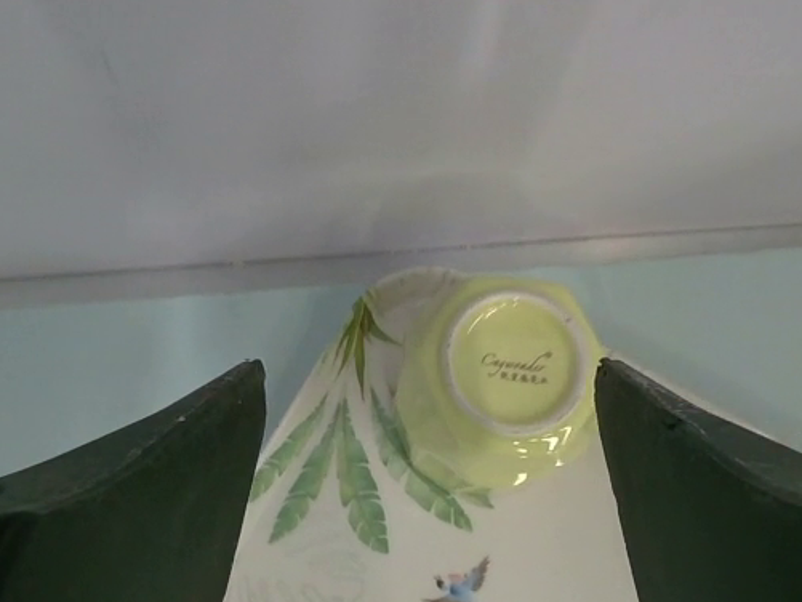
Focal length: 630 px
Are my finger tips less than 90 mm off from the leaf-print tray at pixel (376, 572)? No
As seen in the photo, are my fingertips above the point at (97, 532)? Yes
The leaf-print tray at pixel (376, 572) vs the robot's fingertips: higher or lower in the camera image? Lower
